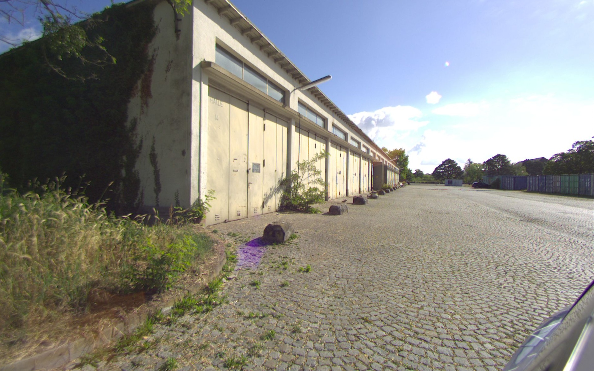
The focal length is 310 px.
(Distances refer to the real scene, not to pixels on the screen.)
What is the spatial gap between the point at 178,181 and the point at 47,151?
4.12m

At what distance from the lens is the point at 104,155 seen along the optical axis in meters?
8.09

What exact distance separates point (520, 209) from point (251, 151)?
15465 mm

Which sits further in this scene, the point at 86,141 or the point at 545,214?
the point at 545,214

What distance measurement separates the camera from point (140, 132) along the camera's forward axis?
771cm

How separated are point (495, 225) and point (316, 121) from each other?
957 centimetres

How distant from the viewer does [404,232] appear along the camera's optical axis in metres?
8.14

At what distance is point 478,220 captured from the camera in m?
11.8

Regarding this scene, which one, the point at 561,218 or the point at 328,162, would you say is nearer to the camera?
the point at 561,218

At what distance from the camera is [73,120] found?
27.7ft

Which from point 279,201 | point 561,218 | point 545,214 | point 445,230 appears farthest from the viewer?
point 545,214

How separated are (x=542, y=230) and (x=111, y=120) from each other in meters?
13.3

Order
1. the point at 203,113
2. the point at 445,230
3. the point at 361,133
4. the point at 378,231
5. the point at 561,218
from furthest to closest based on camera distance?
the point at 361,133 > the point at 561,218 > the point at 445,230 > the point at 378,231 > the point at 203,113

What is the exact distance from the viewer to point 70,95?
844cm

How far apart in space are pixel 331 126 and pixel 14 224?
16750 mm

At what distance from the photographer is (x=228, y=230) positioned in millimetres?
7496

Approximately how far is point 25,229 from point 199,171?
4030 millimetres

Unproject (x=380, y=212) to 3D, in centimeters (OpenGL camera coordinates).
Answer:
(362, -121, -1280)

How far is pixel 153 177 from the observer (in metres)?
7.56

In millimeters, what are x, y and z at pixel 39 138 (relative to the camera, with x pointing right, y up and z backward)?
(-7198, 1193, -8702)

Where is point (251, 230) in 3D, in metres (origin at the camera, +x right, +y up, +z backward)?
(-1.02, -1.15, -7.58)

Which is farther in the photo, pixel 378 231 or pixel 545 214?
pixel 545 214

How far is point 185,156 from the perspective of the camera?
7213 mm
